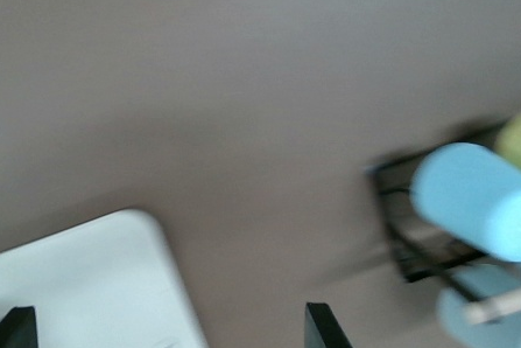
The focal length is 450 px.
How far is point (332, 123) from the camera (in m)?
0.459
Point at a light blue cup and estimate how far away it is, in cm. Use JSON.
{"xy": [469, 192], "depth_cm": 34.0}
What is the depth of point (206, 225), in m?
0.474
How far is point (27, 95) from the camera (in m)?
0.448
